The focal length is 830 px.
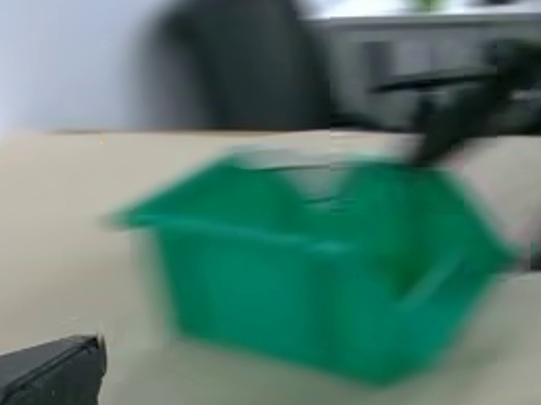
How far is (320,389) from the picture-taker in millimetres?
397

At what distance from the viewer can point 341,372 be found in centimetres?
40.5

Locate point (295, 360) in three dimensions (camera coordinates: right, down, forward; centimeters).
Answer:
(1.3, 8.2, 42.1)

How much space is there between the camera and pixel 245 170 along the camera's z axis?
0.468 m

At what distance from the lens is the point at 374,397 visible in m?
0.385

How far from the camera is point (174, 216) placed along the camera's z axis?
0.443 meters

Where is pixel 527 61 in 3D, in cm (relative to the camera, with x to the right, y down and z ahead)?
(10.6, -5.8, 34.4)

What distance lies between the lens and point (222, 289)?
0.434 m

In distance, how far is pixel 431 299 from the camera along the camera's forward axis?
391mm

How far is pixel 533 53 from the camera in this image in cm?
34.3

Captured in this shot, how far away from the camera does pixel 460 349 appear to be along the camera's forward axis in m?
0.410

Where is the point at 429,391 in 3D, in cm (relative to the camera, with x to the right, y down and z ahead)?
(7.6, 9.0, 38.1)
